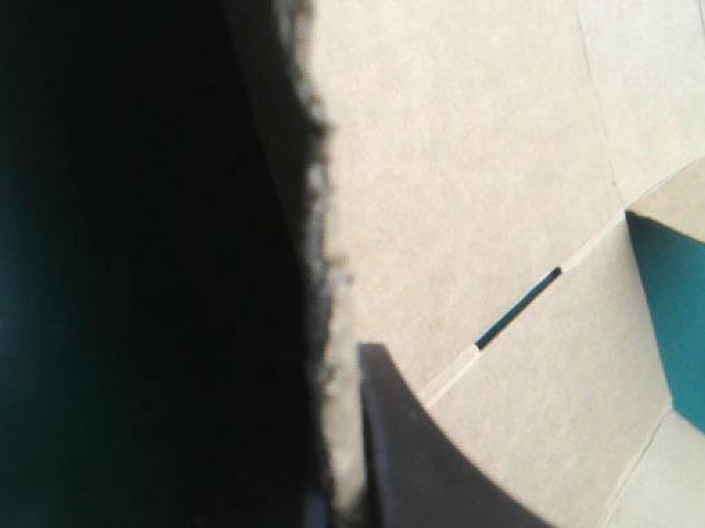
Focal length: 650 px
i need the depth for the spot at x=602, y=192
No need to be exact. 286 millimetres
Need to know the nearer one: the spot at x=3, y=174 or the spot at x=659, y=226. the spot at x=3, y=174
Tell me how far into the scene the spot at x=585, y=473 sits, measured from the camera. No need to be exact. 286 millimetres
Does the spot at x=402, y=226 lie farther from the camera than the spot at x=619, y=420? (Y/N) N
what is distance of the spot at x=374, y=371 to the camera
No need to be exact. 105 millimetres
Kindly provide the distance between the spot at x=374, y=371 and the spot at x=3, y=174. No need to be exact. 84 millimetres
